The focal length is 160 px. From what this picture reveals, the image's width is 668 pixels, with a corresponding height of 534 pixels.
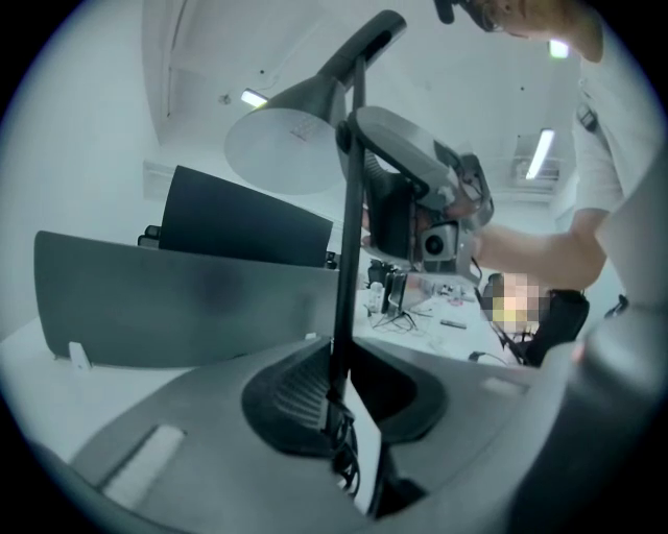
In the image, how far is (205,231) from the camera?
0.374 meters

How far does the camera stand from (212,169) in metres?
2.164

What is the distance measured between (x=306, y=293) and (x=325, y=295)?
0.075 m

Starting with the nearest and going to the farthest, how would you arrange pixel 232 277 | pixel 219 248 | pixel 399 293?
pixel 232 277 → pixel 219 248 → pixel 399 293

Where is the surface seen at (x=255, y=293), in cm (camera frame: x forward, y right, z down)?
(33.8, -18.5, 7.2)

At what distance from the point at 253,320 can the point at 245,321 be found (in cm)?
1.8

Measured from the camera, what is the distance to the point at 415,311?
3.394ft

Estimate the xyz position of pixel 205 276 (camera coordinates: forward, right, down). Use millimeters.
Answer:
(259, -258, 28)

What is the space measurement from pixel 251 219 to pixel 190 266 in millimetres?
274

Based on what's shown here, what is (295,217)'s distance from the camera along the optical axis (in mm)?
588

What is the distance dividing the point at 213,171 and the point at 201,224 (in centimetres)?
300.1

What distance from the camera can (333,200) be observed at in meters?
3.998

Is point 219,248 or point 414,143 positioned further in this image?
point 219,248

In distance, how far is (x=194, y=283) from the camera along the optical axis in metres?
0.246

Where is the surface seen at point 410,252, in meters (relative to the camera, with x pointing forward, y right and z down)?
(0.135, 0.068, -0.009)

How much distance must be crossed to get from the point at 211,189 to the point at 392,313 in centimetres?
98.6

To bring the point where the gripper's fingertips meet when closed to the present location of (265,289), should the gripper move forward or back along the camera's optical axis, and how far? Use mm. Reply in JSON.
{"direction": "forward", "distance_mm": 245}

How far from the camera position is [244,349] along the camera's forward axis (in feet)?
1.084

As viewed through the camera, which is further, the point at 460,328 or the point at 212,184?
the point at 460,328

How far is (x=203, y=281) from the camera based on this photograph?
258 millimetres

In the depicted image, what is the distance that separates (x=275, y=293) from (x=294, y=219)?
12.77 inches

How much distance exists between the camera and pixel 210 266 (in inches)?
10.43

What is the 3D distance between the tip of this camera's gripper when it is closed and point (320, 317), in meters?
0.401

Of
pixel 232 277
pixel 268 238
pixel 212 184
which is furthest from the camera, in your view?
pixel 268 238

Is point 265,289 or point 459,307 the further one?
point 459,307

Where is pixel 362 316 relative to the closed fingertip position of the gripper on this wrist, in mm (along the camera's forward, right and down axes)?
(731, 145, 246)

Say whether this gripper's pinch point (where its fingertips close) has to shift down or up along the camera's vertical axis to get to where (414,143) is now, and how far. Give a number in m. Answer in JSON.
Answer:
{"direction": "up", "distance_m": 0.127}
